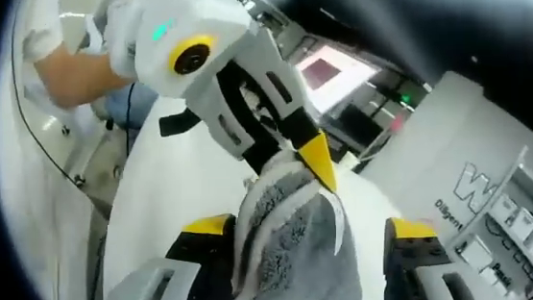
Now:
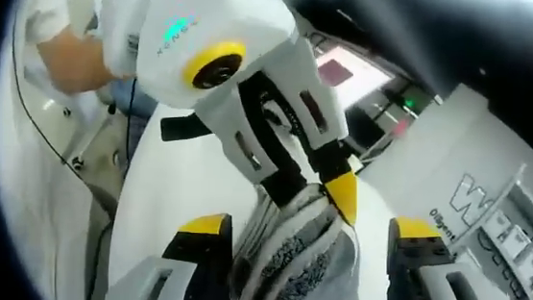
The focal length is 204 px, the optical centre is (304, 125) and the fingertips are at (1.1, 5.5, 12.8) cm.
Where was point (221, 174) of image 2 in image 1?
[217, 174]
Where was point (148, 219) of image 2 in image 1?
[147, 219]
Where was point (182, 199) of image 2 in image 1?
[182, 199]
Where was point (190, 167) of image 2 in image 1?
[187, 166]
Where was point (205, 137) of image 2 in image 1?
[197, 129]
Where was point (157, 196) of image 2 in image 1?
[155, 196]
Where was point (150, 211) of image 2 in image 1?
[149, 210]
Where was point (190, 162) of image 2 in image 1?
[186, 161]
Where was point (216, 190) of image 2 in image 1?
[213, 190]
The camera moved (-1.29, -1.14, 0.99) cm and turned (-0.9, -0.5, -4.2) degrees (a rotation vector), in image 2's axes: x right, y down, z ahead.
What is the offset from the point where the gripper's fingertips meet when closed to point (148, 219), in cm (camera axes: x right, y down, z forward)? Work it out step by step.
Match in image 1: (147, 219)
Lens distortion: too large to triangulate
Depth by eye ≈ 13.8 cm
Right of the camera ≈ -15.1 cm
Down from the camera ≈ 9.2 cm
Offset = (right, down, depth) - fingertips = (-15.1, 9.2, 13.8) - (1.1, 5.5, 12.8) = (-16.2, 3.7, 1.0) cm
Is that point where the fingertips would close? no
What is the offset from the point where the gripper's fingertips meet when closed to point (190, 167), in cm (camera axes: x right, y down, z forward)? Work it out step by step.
Match in image 1: (187, 166)
Lens distortion: too large to triangulate
Depth by eye ≈ 24.1 cm
Right of the camera ≈ -15.4 cm
Down from the camera ≈ 5.8 cm
Offset = (right, down, depth) - fingertips = (-15.4, 5.8, 24.1) - (1.1, 5.5, 12.8) = (-16.5, 0.3, 11.3) cm
Is that point where the fingertips would close? no
